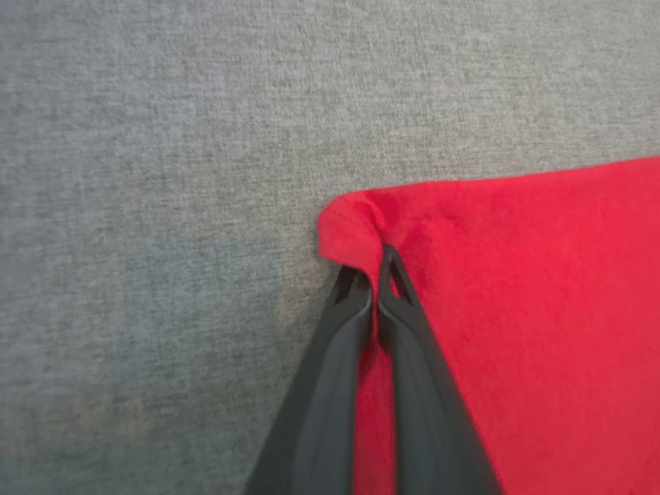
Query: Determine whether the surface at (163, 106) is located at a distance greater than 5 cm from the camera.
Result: Yes
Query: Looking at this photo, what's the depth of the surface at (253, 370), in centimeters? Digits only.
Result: 9.2
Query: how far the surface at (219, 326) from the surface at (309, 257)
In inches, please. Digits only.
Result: 1.2
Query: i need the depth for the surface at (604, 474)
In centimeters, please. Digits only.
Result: 10.6
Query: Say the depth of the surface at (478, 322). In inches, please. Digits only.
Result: 4.1
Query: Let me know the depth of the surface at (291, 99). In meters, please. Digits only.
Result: 0.100
